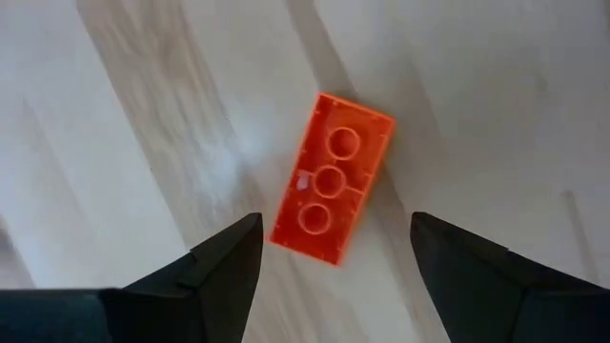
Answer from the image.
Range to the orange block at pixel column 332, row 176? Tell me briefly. Somewhere near 121 mm.
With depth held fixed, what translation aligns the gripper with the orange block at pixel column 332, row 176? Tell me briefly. The move is 1 mm to the left and 13 mm up.
